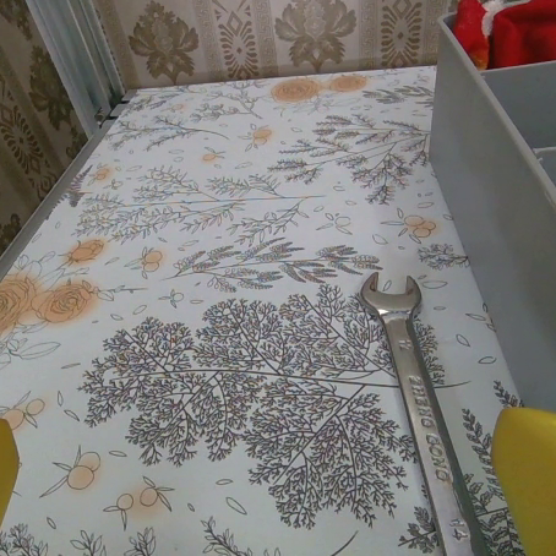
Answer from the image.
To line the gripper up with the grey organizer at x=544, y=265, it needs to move 3.5 in to the right.
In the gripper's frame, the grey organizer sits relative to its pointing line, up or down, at 0.4 in up.
